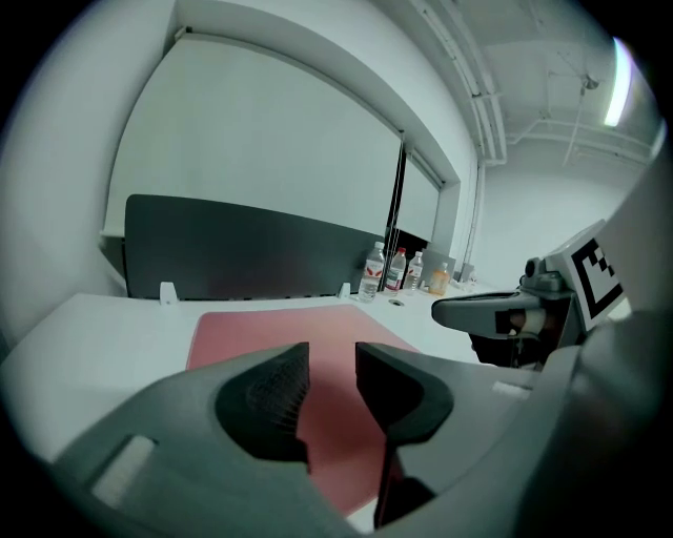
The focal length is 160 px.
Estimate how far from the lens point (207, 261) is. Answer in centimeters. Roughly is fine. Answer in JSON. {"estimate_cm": 31}
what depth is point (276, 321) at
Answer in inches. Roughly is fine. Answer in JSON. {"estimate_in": 14}
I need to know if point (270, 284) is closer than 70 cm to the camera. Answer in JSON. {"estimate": true}
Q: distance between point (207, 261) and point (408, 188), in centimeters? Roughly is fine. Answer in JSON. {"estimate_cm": 123}
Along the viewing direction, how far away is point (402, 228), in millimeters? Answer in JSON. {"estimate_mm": 1096}
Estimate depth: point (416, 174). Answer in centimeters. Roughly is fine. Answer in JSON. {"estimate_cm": 107}
